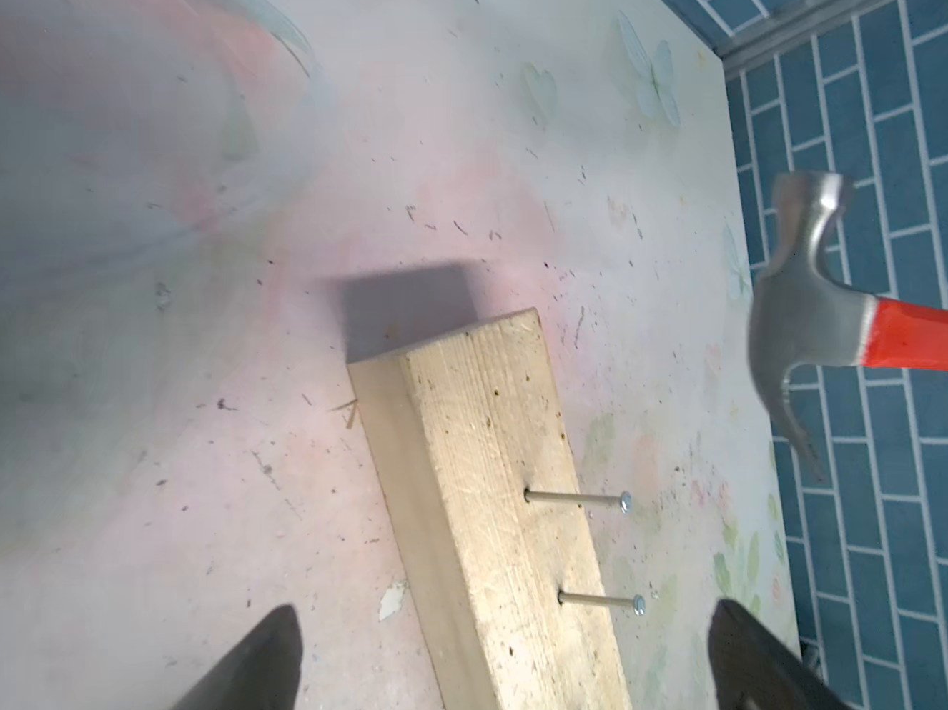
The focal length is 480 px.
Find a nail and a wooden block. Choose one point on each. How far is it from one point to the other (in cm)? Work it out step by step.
Nail: pixel (565, 597), depth ≈ 21.5 cm
Wooden block: pixel (465, 427), depth ≈ 18.7 cm
Difference across the image ≈ 8.7 cm
Depth difference = 21.5 − 18.7 = 2.8 cm
Total distance = √(difference across the image² + depth difference²) = √(8.7² + 2.8²) = 9.1 cm
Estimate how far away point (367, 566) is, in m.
0.193
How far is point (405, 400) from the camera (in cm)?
17.5
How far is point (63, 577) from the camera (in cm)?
12.8
